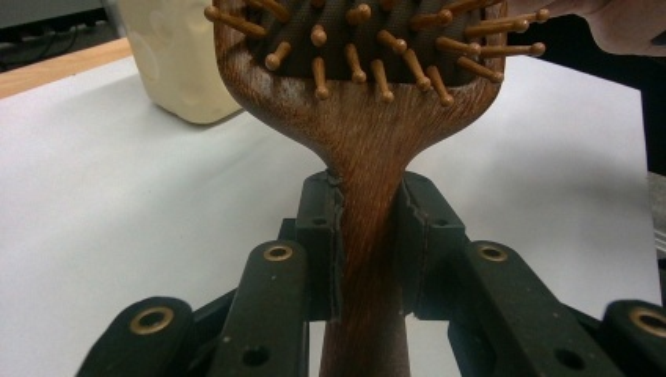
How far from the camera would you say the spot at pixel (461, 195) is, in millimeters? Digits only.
258
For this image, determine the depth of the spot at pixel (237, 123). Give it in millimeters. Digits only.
299
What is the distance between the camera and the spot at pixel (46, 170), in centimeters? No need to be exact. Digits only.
24
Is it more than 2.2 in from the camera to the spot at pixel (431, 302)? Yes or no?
Yes
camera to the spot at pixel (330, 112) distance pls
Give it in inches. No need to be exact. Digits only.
3
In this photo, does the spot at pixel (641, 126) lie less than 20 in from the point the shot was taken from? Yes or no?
Yes
